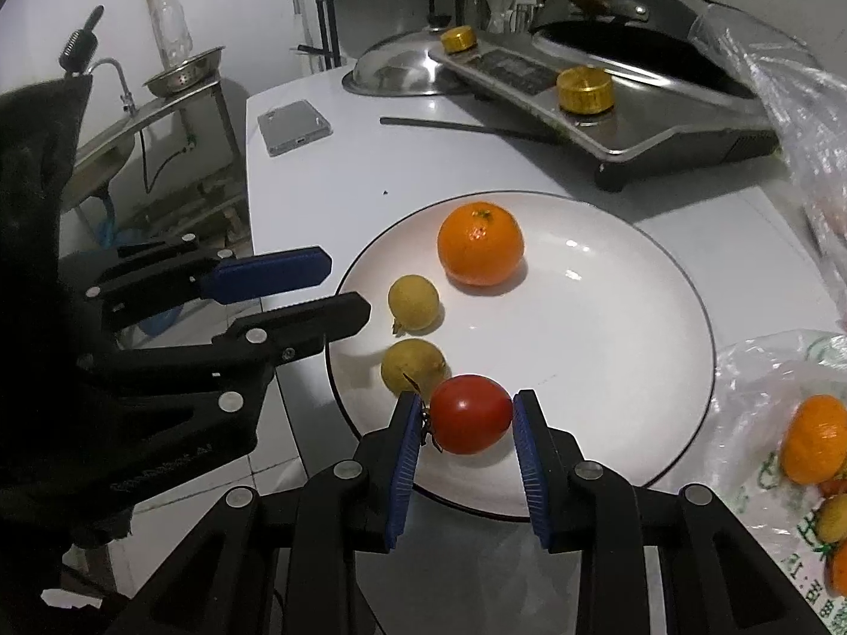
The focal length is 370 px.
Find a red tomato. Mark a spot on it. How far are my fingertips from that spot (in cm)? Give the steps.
Where the fingertips would meet: pixel (468, 405), depth ~ 12.9 cm
Red tomato: pixel (471, 414), depth ~ 11.2 cm
Forward = object depth - fingertip depth = 11.2 - 12.9 = -1.7 cm
Right of the fingertips ~ 0.1 cm
Down from the fingertips ~ -0.2 cm
Total distance = sqrt(forward**2 + right**2 + down**2) = sqrt((-1.7)**2 + 0.1**2 + (-0.2)**2) = 1.7 cm
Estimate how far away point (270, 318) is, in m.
0.110
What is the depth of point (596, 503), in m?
0.065
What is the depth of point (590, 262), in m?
0.198
